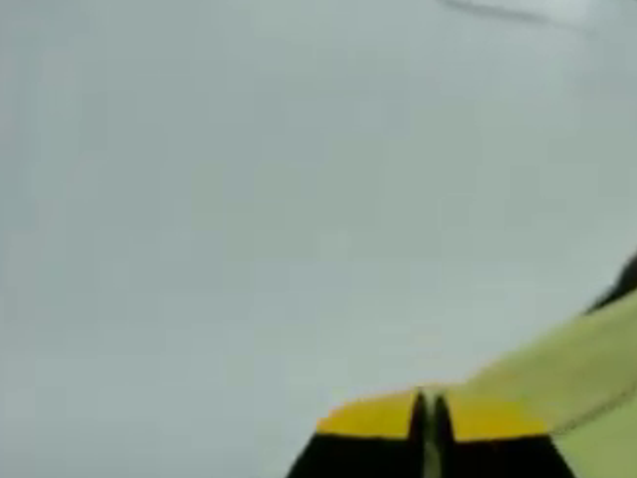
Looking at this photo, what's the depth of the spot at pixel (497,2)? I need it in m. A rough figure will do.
Approx. 0.39 m
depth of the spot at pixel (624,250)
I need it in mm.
Approx. 173 mm
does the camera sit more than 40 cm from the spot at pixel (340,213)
No
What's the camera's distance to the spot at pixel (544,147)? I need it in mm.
Approx. 221 mm
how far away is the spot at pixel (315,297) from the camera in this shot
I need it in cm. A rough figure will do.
Approx. 15 cm
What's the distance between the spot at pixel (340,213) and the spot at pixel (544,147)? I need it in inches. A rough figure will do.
Approx. 5 in
